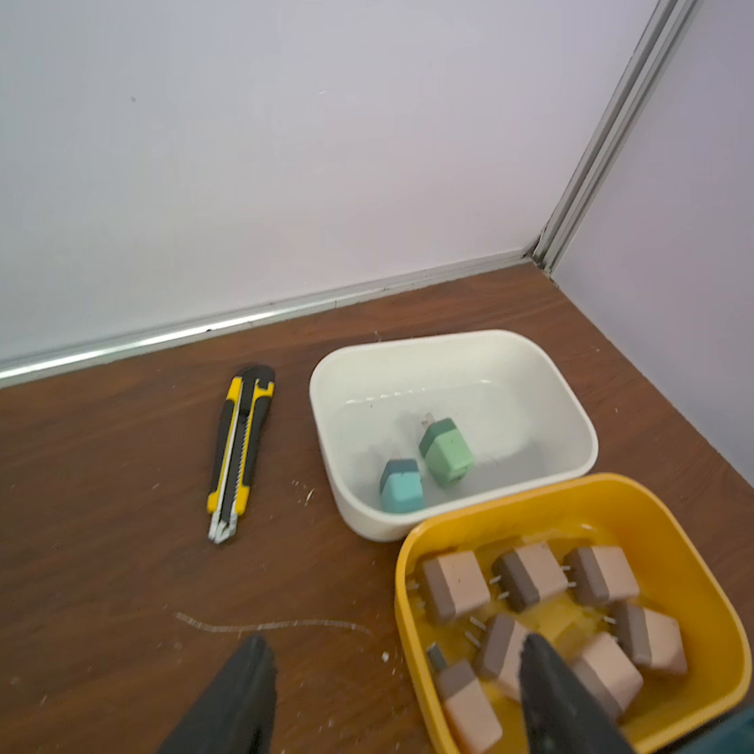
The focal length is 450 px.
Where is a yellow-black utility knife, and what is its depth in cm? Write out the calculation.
Pixel: (252, 388)
Edge pixels: (213, 541), (256, 365)
Apparent span = √((256 − 213)² + (541 − 365)²) = 181 px
Real span ≈ 15.6 cm
Distance from the camera = focal length × real span ÷ apparent span = 450 × 15.6 ÷ 181 = 38.8 cm
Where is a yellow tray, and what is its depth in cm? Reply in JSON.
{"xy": [602, 508], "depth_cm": 40.5}
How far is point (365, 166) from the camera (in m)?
0.468
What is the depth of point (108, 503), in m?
0.358
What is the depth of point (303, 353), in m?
0.487
